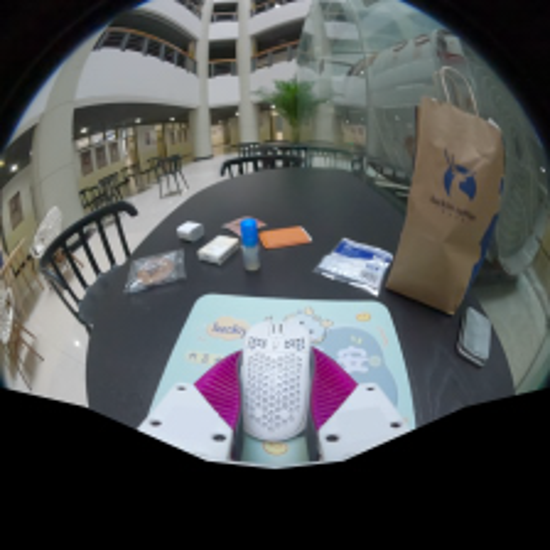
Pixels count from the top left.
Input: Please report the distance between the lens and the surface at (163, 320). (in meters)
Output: 0.262
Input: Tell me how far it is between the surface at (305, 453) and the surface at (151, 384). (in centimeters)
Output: 17.4
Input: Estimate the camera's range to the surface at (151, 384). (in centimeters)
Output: 18.4
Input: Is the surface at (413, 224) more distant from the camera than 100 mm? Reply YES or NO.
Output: YES
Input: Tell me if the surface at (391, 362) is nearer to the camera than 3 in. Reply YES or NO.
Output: NO
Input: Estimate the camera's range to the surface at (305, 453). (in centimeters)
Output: 13.3
